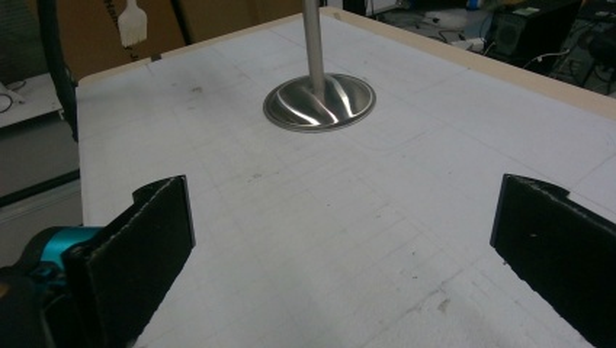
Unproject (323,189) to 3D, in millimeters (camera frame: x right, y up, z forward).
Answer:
(14, -15, 295)

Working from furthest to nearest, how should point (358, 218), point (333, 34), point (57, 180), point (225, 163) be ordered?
point (57, 180) > point (333, 34) > point (225, 163) > point (358, 218)

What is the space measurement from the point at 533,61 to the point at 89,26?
2149 mm

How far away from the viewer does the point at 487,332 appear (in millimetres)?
190

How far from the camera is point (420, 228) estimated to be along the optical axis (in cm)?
25.1

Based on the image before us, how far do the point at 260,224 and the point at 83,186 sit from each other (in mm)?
212

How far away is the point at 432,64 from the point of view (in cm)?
46.2

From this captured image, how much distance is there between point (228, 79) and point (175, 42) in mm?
1547

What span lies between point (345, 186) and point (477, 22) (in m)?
2.55

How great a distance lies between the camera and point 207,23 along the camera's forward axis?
1.73m

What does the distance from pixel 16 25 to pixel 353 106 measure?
8.966 ft

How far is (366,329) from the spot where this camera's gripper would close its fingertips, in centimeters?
12.9

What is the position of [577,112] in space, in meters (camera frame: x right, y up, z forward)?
(0.294, 0.066, 0.342)

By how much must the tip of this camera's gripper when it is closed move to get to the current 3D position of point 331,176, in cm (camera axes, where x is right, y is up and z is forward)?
(1.4, 0.4, 19.5)

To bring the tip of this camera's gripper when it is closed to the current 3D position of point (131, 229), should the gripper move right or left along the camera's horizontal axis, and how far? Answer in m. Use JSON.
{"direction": "left", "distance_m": 0.044}

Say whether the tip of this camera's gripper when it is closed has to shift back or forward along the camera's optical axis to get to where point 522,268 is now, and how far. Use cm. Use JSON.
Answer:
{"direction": "back", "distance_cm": 3.3}

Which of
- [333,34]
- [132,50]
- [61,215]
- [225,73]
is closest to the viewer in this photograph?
[225,73]

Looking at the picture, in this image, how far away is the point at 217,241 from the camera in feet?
0.86

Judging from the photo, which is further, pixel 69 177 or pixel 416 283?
pixel 69 177

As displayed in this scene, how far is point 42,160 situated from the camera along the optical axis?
4.851ft

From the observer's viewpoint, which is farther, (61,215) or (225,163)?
(61,215)

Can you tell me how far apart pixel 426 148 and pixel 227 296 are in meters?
0.23

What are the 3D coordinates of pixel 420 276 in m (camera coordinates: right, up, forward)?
(0.079, -0.073, 0.221)

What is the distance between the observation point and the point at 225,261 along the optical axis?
0.810 ft

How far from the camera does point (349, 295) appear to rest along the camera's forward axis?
0.22 metres

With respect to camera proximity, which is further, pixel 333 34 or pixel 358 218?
pixel 333 34

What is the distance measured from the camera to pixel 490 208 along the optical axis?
0.849ft
